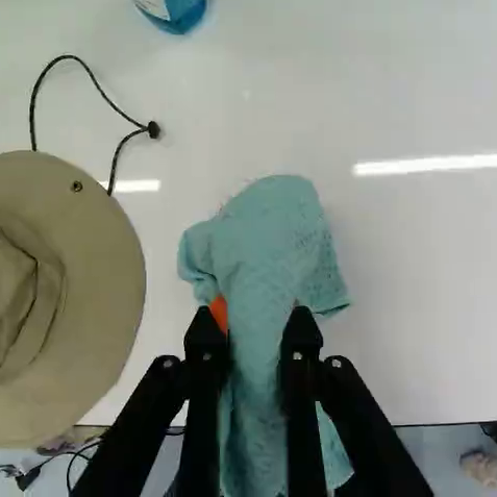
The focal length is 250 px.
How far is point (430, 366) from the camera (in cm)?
23.0
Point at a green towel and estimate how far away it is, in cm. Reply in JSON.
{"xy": [267, 242], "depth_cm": 12.7}
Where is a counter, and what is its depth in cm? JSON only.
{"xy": [448, 268], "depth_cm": 24.0}
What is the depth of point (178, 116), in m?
0.288
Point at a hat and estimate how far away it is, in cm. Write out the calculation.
Pixel: (64, 278)
Opposite edges: (26, 151), (26, 448)
Size in the image = 448 - 151 = 297 px
Physical size ≈ 32.9 cm
Distance = focal length * physical size / size in the image = 250 * 32.9 / 297 = 27.7 cm
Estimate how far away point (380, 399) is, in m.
0.230
